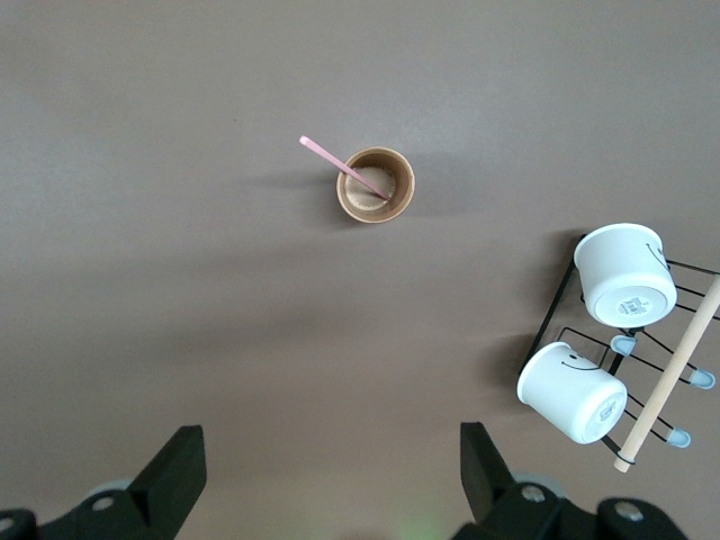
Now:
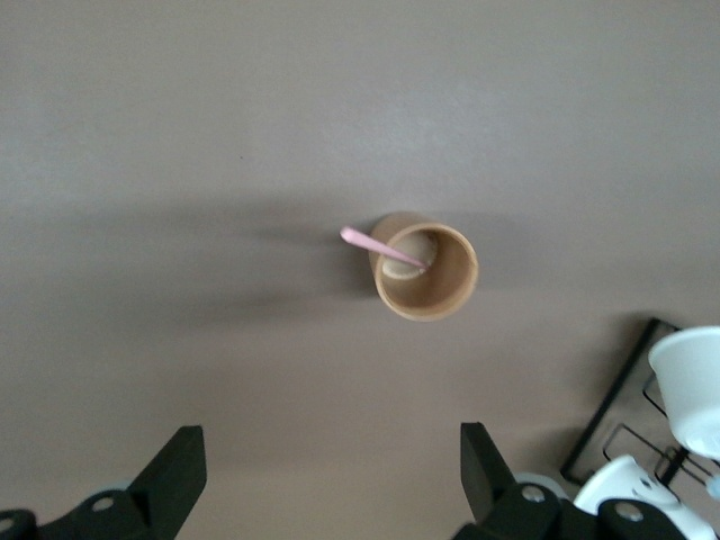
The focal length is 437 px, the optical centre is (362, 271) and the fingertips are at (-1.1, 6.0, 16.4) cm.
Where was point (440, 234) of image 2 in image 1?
[389, 160]
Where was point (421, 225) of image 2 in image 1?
[369, 148]
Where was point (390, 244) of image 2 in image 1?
[348, 164]
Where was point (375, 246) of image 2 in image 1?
[332, 160]
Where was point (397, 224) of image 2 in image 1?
[356, 156]
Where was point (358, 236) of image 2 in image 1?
[312, 143]
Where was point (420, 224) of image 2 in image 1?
[368, 148]
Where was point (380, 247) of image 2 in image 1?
[338, 163]
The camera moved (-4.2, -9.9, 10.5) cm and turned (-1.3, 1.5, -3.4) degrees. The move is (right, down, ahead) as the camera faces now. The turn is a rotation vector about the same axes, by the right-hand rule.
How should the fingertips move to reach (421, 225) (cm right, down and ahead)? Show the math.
Same point in image 1: (369, 148)
Lens distortion: small
Without the rotation = (369, 148) rotated by (1.3, -1.5, 3.4) degrees = (365, 138)
Parallax in y = 138 − 225 = -87 px
Pixels from centre = 138 − 271 = -133 px
Depth = (focal length × move down − pixels from centre × move ahead) / parallax = (437 × (-9.9) − (-133) × 10.5) / (-87) = (-4326.3 − (-1396.5)) / (-87) = -2929.8 / (-87) = 33.7 cm
Right of the camera = (x − centre x) × depth / focal length = (421 − 362) × 33.7 / 437 = 4.5 cm
Down from the camera = (y − centre y) × depth / focal length = (225 − 271) × 33.7 / 437 = -3.5 cm
Offset = (right, down, depth) − fingertips = (4.5, -3.5, 33.7) − (-1.1, 6.0, 16.4) = (5.6, -9.5, 17.3) cm
If I closed now, would that point be between the fingertips? no
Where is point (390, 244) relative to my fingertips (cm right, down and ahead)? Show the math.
Same point in image 1: (348, 164)
Lens distortion: small
Without the rotation = (348, 164) rotated by (1.3, -1.5, 3.4) degrees = (343, 152)
Parallax in y = 152 − 244 = -92 px
Pixels from centre = 152 − 271 = -119 px
Depth = (focal length × move down − pixels from centre × move ahead) / parallax = (437 × (-9.9) − (-119) × 10.5) / (-92) = (-4326.3 − (-1249.5)) / (-92) = -3076.8 / (-92) = 33.4 cm
Right of the camera = (x − centre x) × depth / focal length = (390 − 362) × 33.4 / 437 = 2.1 cm
Down from the camera = (y − centre y) × depth / focal length = (244 − 271) × 33.4 / 437 = -2.1 cm
Offset = (right, down, depth) − fingertips = (2.1, -2.1, 33.4) − (-1.1, 6.0, 16.4) = (3.2, -8.1, 17.0) cm
If I closed now, would that point be between the fingertips? no
